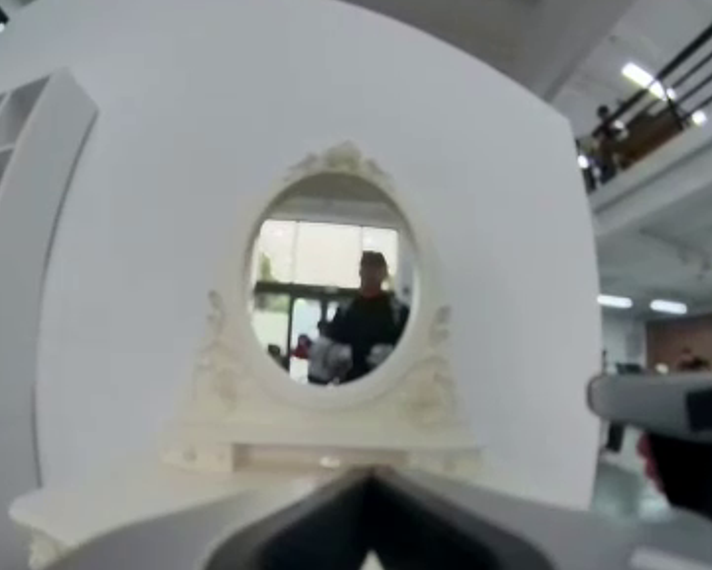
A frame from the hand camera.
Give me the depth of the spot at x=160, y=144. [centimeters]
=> 82.0
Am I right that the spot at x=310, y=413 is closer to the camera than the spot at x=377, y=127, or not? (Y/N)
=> Y
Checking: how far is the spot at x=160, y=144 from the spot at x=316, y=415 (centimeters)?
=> 93.4
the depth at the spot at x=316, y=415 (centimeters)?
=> 65.9
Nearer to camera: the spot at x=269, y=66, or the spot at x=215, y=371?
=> spot at x=215, y=371
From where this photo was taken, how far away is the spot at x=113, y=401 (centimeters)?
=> 63.3
